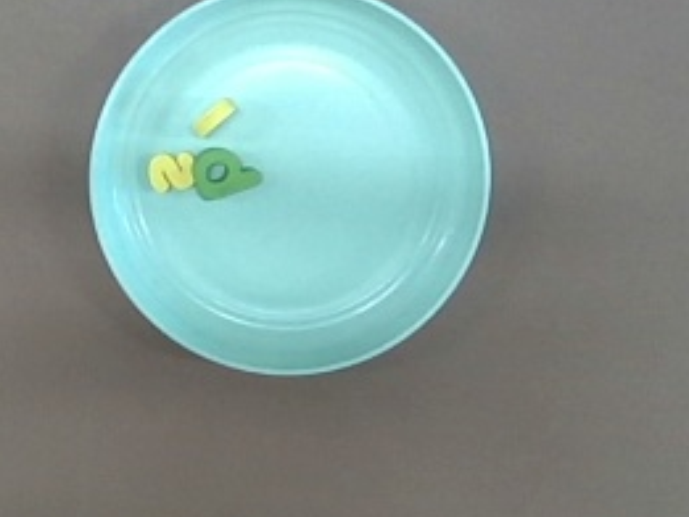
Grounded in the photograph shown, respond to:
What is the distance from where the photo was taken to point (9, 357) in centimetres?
54.2

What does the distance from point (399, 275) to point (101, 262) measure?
157 mm

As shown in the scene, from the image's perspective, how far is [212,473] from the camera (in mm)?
568

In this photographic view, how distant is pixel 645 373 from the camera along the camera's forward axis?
576 millimetres

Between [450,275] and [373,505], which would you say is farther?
[373,505]

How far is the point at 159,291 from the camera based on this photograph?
0.53 metres

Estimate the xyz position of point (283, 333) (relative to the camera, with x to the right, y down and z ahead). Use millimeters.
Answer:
(-33, 39, 540)

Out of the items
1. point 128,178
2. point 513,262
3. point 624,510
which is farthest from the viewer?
point 624,510

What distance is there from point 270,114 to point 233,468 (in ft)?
0.65

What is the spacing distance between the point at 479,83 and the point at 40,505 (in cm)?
33.2

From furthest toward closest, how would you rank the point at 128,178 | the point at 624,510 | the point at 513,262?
the point at 624,510
the point at 513,262
the point at 128,178

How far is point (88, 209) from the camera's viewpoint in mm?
527

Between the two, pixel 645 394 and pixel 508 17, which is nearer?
pixel 508 17

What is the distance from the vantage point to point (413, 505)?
0.58m

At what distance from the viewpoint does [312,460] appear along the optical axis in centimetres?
57.1

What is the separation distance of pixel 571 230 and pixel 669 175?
0.06m

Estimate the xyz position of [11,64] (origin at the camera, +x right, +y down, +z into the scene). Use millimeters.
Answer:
(-171, -100, 506)

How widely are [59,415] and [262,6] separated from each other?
24.7cm

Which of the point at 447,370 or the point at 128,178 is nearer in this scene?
the point at 128,178

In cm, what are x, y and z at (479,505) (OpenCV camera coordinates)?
(7.3, 13.6, 58.6)

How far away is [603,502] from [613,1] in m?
0.27

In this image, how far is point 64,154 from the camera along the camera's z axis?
519 mm

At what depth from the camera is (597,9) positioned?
0.53 meters
